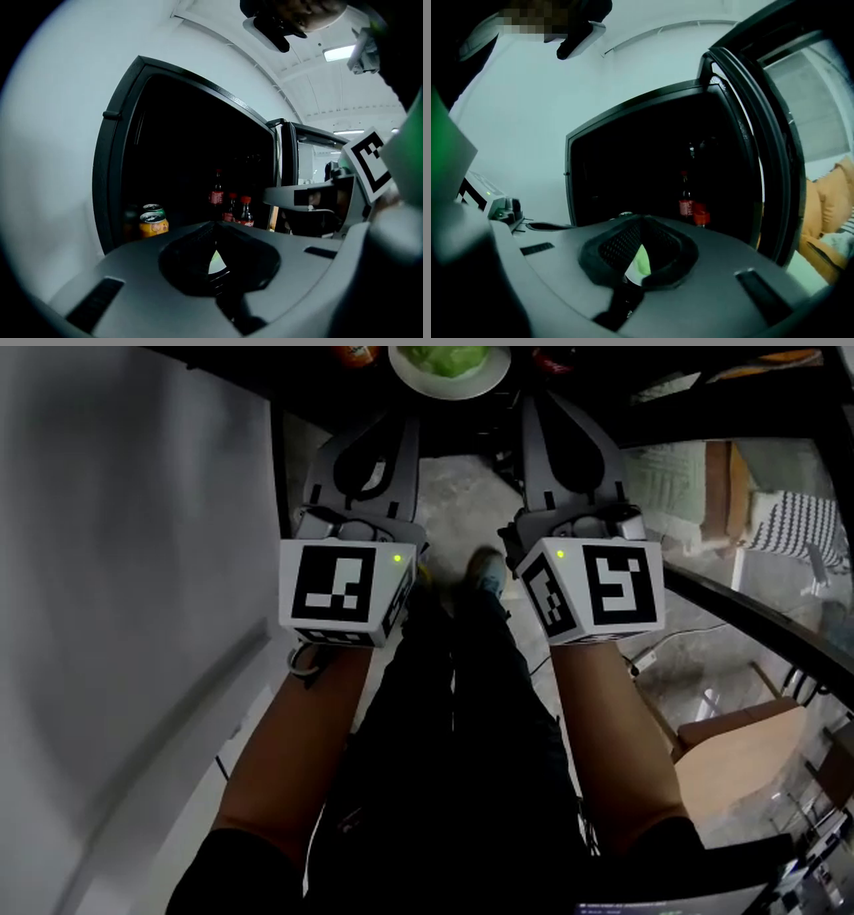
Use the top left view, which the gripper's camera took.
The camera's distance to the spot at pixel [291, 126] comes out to twenty-one centimetres.
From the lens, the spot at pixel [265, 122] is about twenty-five centimetres away.
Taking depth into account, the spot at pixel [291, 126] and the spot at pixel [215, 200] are thirty-three centimetres apart.
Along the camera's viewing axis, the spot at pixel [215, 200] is thirty-six centimetres out.
